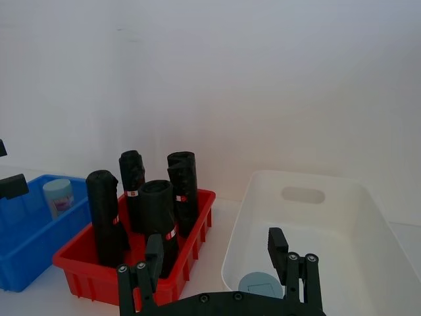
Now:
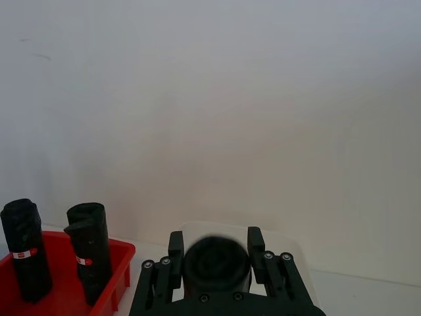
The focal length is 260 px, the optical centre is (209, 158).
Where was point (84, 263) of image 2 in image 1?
[180, 199]
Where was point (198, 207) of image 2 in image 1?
[265, 163]
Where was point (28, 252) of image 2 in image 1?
[137, 192]
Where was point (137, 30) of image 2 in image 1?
[212, 10]
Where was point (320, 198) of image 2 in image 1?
[383, 148]
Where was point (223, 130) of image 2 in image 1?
[288, 90]
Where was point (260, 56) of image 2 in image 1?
[322, 19]
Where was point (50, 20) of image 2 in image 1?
[141, 10]
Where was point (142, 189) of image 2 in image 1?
[215, 150]
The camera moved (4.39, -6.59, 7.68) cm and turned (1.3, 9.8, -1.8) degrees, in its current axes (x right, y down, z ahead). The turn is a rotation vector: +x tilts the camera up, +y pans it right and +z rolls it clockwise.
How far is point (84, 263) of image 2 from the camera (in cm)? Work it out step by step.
Same point in image 1: (180, 199)
Lens distortion: small
Corrected for the turn = (180, 199) rotated by (-1.3, -9.8, 1.8) degrees = (132, 205)
Shift in y = 205 − 263 = -58 px
Pixels from centre = 205 − 158 = 47 px
Depth = (focal length × move down − pixels from centre × move ahead) / shift = (260 × (-6.59) − 47 × 7.68) / (-58) = (-1713.4 − 360.96) / (-58) = -2074.36 / (-58) = 35.8 cm
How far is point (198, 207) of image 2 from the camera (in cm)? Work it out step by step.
Same point in image 1: (265, 163)
Lens distortion: small
Corrected for the turn = (265, 163) rotated by (-1.3, -9.8, 1.8) degrees = (219, 170)
Shift in y = 170 − 207 = -37 px
Pixels from centre = 170 − 158 = 12 px
Depth = (focal length × move down − pixels from centre × move ahead) / shift = (260 × (-6.59) − 12 × 7.68) / (-37) = (-1713.4 − 92.16) / (-37) = -1805.56 / (-37) = 48.8 cm
